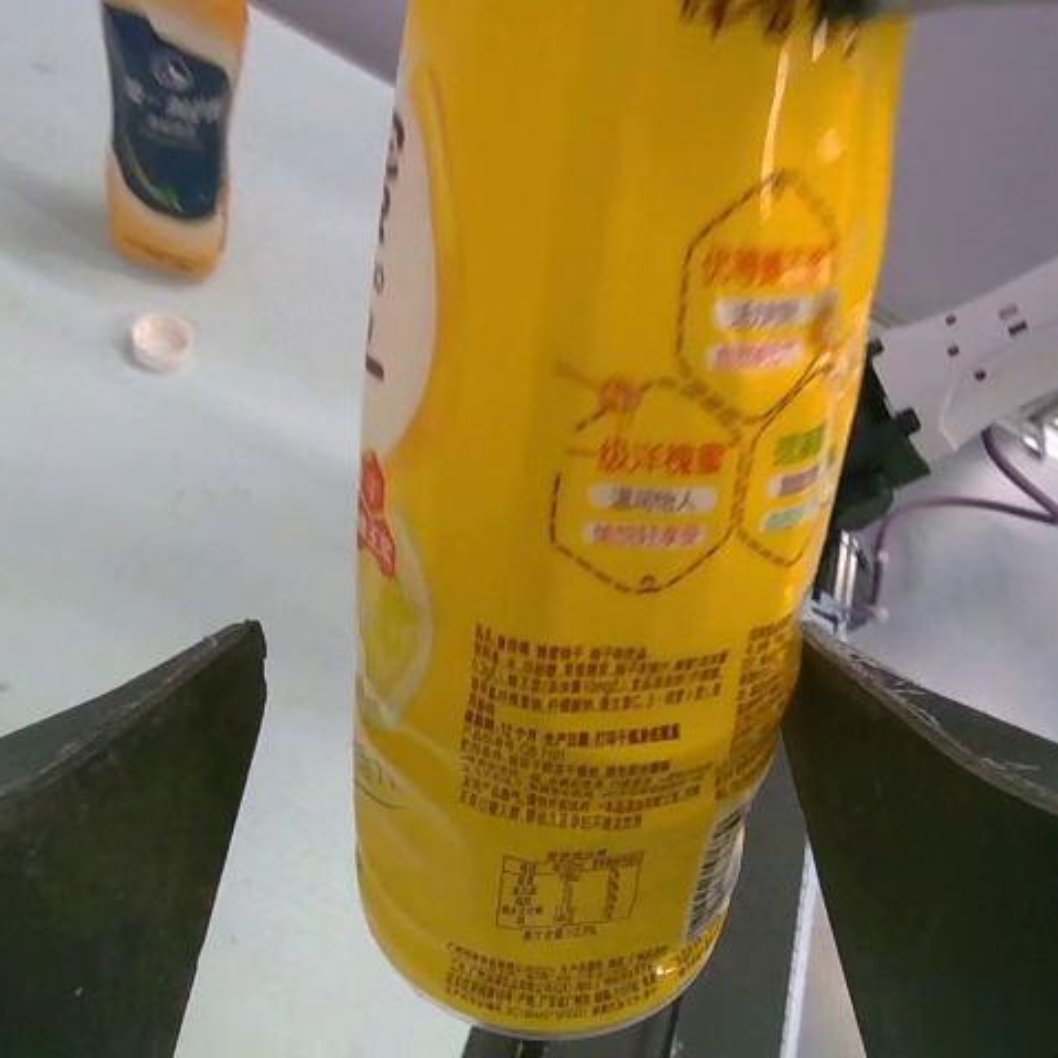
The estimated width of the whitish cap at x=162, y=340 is 3 cm.
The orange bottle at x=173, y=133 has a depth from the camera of 41 cm.
